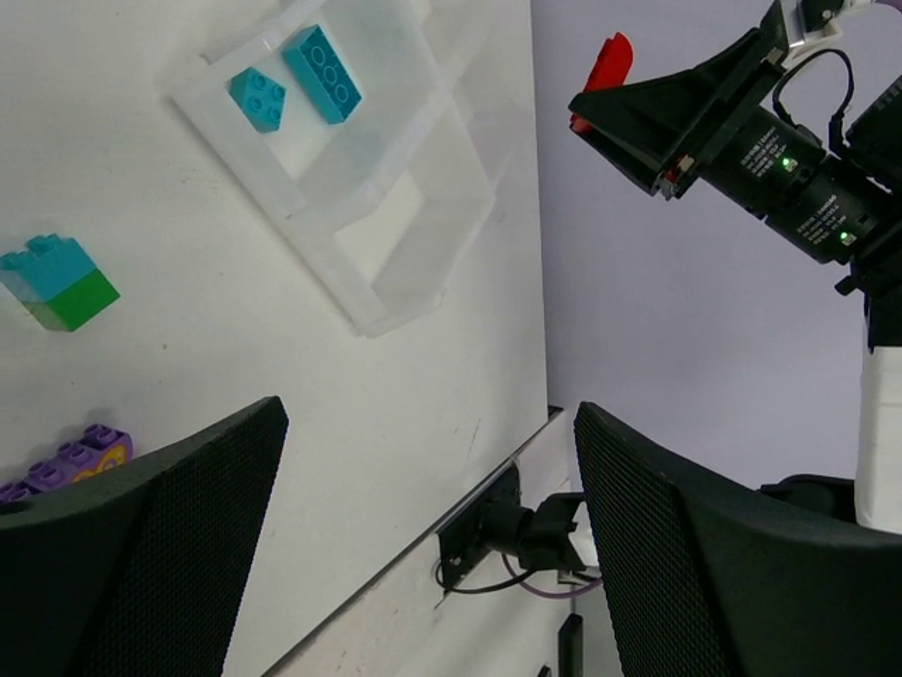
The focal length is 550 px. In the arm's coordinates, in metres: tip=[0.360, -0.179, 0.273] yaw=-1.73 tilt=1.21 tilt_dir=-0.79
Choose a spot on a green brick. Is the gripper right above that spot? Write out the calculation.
Green brick: pixel (71, 309)
Going straight down, the gripper lands at: (29, 363)
Error right in the picture ≈ 0.008 m
Error up in the picture ≈ 0.029 m
Picture right, in the arm's axes = (cos(yaw), sin(yaw)) = (cos(-1.73), sin(-1.73)) = (-0.159, -0.987)
Picture up, in the arm's axes = (-sin(yaw), cos(yaw)) = (0.987, -0.159)
Move = error right · picture right + error up · picture up = 0.008 · (-0.159, -0.987) + 0.029 · (0.987, -0.159) = (0.027, -0.013) m
Goal = tip + move = (0.360, -0.179) + (0.027, -0.013) = (0.387, -0.192) m
Distance to move = √(0.027² + (-0.013)²) = 0.030 m
Lined up (within 0.02 m)? 0.030 ≥ 0.02, so no
